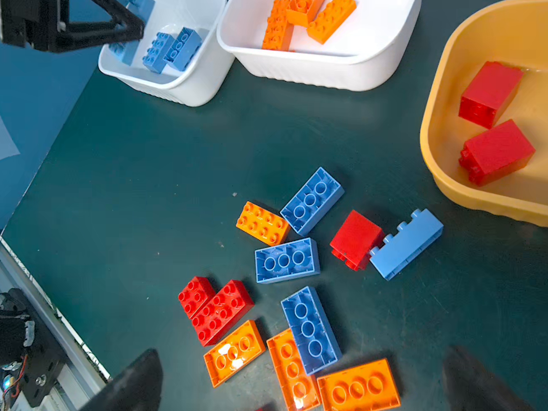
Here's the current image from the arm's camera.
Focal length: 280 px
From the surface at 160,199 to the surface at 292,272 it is 242 millimetres.
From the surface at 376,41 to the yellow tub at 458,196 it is 224 millimetres.
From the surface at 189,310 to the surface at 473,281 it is 289 millimetres.
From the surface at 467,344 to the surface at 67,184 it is 649 millimetres.
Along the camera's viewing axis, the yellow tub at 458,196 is 221 millimetres out.
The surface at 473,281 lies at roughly 231 millimetres from the camera.
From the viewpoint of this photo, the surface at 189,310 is 328 millimetres away.
